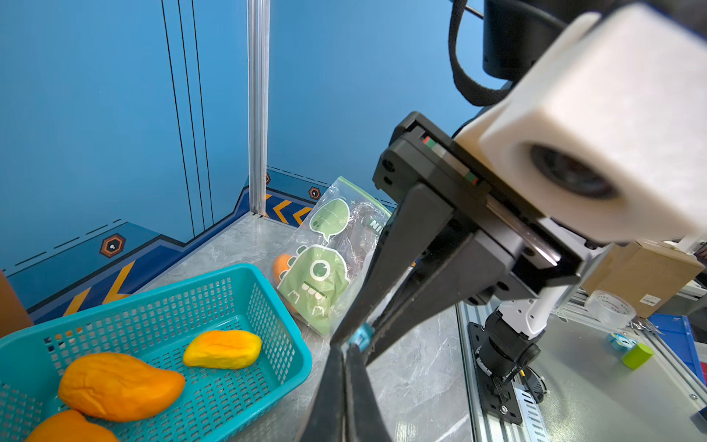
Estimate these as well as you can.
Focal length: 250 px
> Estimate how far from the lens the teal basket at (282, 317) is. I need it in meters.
~0.424 meters
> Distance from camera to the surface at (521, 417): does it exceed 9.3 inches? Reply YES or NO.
YES
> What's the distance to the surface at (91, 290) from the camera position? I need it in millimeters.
~471 millimeters
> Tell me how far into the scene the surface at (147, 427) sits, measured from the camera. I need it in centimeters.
~35.0 centimeters
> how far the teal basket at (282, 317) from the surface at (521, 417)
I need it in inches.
~18.8 inches
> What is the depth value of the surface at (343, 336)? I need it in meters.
~0.108 meters
